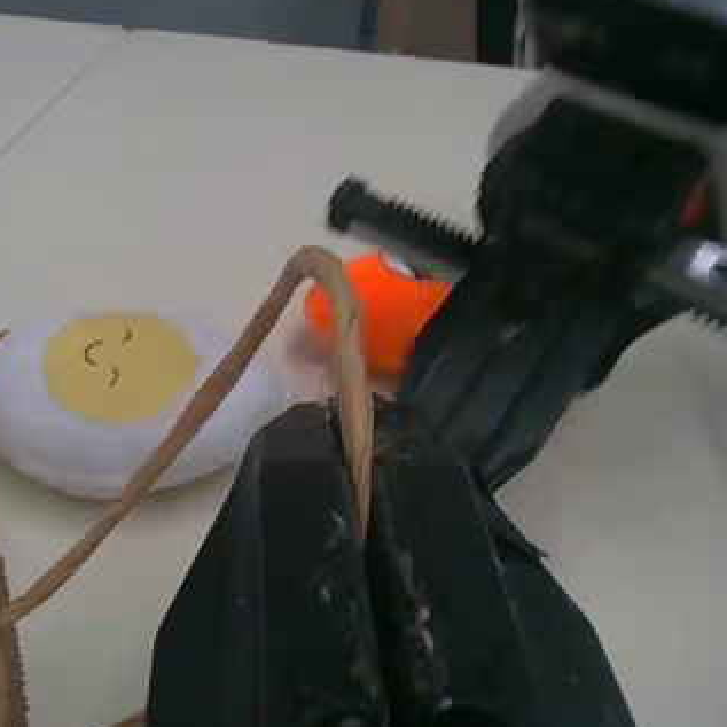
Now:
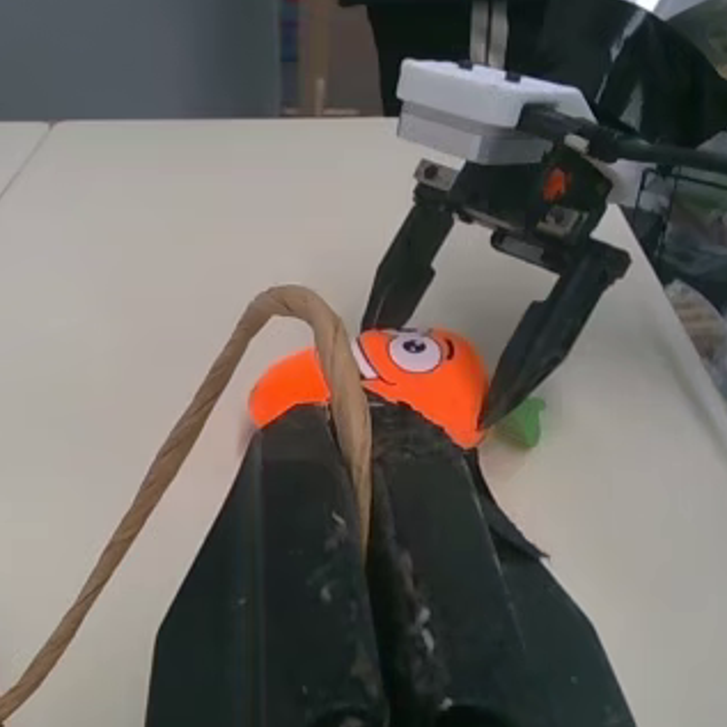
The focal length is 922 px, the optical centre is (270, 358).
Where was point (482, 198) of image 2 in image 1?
moved
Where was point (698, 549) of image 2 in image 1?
out of view
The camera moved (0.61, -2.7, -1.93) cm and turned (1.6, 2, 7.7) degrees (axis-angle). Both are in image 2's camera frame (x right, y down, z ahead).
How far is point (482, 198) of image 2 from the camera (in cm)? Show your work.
Same point in image 1: it moved, so can't triangulate
Estimated depth ≈ 34.2 cm
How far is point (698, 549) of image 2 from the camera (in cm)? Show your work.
Same point in image 1: out of view, so can't triangulate
Estimated depth ≈ 32.6 cm
